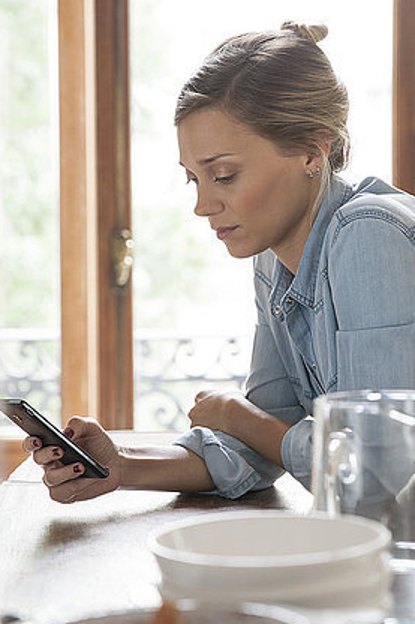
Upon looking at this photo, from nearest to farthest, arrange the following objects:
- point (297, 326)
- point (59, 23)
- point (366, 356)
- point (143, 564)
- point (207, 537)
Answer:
1. point (207, 537)
2. point (143, 564)
3. point (366, 356)
4. point (297, 326)
5. point (59, 23)

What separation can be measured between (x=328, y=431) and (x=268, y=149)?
3.15 ft

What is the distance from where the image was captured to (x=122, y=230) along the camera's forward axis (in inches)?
113

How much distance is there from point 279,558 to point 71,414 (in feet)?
7.41

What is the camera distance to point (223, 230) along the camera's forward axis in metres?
1.71

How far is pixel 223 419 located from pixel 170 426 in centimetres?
137

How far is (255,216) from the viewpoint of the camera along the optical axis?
167 cm

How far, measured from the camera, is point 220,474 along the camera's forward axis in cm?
139

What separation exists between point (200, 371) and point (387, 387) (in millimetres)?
1685

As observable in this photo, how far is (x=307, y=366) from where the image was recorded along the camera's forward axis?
1625 mm

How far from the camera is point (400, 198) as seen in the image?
1.54 m

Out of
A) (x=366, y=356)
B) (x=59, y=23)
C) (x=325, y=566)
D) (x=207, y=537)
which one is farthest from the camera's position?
(x=59, y=23)

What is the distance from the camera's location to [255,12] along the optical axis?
2868 mm

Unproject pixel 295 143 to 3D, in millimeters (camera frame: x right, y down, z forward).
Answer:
(133, -253, 1666)

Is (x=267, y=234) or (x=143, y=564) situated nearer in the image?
(x=143, y=564)

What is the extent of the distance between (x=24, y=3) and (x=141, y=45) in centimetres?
32

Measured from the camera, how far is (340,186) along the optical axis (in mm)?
1640

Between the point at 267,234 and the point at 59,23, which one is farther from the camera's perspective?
the point at 59,23

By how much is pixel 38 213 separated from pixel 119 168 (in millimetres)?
244

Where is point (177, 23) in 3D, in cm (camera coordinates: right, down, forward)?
(-8, -75, 287)

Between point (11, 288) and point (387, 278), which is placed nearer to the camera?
point (387, 278)

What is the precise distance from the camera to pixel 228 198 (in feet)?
5.48

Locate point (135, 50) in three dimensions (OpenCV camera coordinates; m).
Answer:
(-0.19, -0.67, 2.86)
